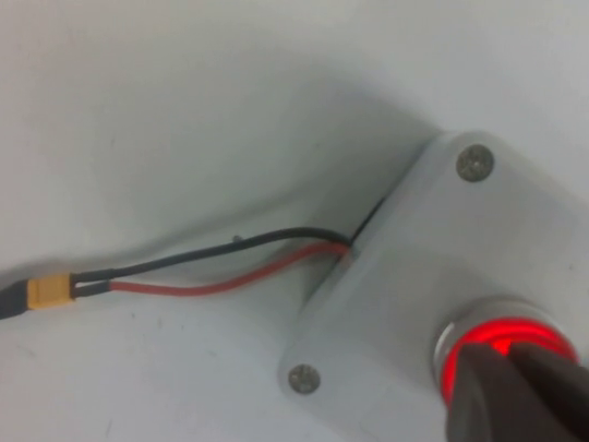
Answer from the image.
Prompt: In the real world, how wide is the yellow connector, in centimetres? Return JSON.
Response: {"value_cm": 1.1}

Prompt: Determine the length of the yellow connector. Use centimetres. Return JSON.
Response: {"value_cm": 1.5}

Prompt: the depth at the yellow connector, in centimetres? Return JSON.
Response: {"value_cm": 22.8}

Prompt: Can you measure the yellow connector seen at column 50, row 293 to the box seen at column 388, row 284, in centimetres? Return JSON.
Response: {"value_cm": 12.9}

